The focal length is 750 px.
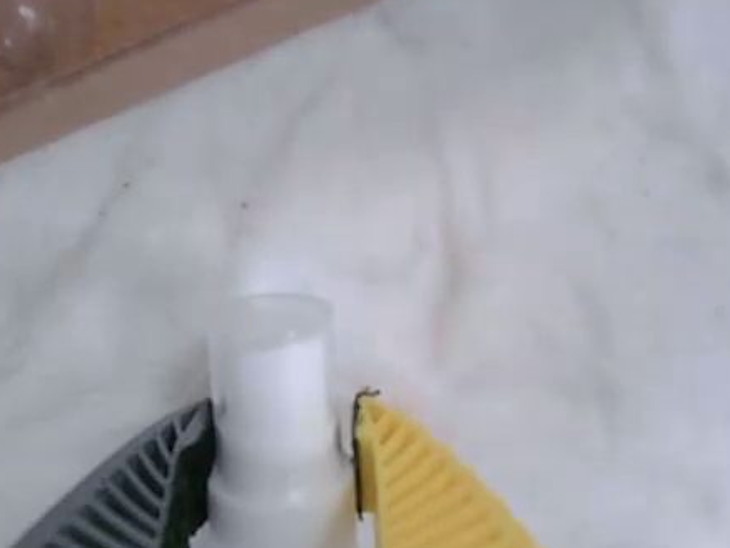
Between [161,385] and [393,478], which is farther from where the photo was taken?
[161,385]

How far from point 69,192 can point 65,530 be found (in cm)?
6.4

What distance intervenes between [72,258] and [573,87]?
0.098 metres

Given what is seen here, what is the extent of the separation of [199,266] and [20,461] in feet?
0.161

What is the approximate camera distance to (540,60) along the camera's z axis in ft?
0.479

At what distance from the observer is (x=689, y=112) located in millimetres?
153

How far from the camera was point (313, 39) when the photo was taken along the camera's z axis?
13.9 cm

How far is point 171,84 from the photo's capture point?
0.133 meters

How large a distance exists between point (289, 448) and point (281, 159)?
54mm

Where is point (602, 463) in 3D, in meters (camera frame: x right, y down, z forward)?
(0.047, 0.038, 0.155)

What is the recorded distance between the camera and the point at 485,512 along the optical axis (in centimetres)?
9.7

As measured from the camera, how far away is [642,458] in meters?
0.156

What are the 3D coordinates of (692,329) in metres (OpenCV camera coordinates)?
(0.065, 0.011, 0.156)

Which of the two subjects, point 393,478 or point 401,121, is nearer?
point 393,478

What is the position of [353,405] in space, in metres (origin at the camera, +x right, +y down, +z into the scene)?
(-0.002, 0.025, 0.142)

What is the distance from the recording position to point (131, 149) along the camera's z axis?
0.441 feet

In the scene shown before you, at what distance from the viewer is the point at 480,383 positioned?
0.487 ft

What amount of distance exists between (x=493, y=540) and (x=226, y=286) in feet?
0.226

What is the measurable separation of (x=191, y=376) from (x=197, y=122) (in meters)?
0.047

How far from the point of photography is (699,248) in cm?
15.5
